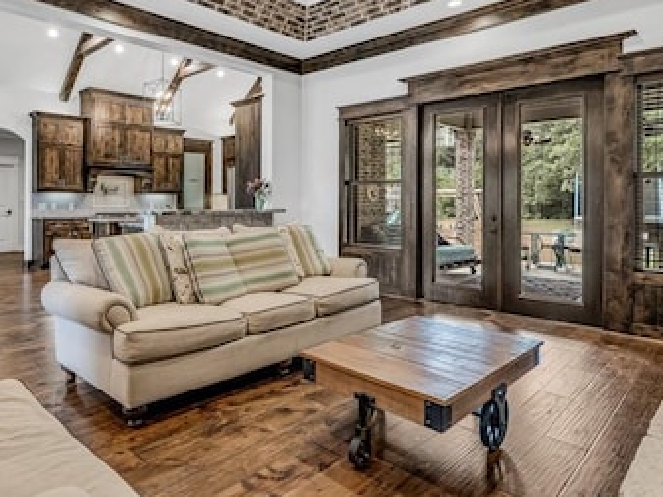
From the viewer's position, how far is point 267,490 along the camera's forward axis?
206cm

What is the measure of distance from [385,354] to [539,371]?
62.2 inches

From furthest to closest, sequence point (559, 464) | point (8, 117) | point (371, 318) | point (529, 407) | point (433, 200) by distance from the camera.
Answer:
1. point (8, 117)
2. point (433, 200)
3. point (371, 318)
4. point (529, 407)
5. point (559, 464)

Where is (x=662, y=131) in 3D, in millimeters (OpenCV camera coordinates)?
(2586, -973, 4305)

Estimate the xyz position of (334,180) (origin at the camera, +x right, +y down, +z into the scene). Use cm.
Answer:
(-1, -89, 633)

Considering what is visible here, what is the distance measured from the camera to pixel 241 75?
9351mm

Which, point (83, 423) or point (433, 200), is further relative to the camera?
point (433, 200)

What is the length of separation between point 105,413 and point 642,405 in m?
2.91

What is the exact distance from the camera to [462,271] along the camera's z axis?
18.3 feet

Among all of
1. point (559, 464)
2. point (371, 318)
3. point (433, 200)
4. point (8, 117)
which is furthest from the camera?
point (8, 117)

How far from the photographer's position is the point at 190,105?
10.2m

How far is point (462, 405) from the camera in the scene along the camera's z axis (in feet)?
6.78

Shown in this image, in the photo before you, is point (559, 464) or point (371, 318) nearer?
point (559, 464)

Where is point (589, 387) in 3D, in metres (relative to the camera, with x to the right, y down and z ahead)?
(1.49, 0.80, 3.32)

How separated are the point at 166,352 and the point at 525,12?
4212 millimetres

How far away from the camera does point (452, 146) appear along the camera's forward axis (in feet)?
18.1

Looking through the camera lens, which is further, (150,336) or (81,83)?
(81,83)

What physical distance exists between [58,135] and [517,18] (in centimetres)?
729

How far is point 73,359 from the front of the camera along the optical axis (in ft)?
9.26

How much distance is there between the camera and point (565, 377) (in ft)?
11.4

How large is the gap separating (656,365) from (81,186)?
8359 mm

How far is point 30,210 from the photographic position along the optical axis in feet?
26.3

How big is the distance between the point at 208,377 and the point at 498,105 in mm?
3874
